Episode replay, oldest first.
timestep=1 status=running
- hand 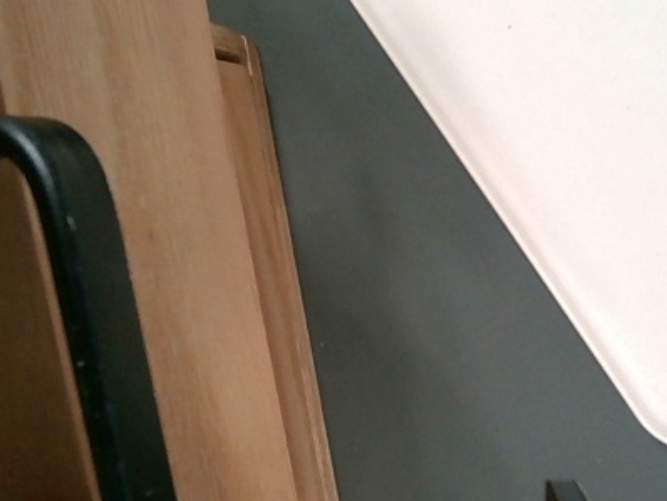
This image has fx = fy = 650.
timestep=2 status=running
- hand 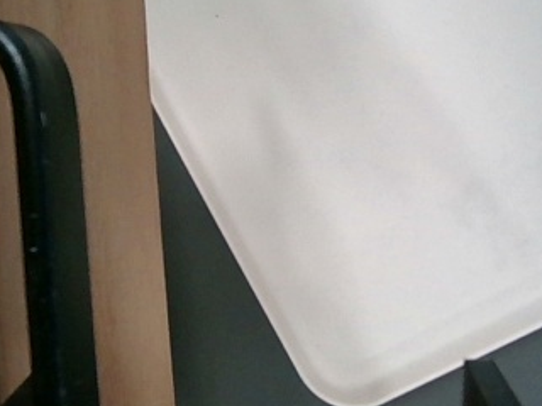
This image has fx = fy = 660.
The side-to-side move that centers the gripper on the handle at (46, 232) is four centimetres to the left.
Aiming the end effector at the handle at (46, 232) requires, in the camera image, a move up.
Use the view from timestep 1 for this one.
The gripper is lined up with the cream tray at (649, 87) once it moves fourteen centimetres to the right and twelve centimetres up.
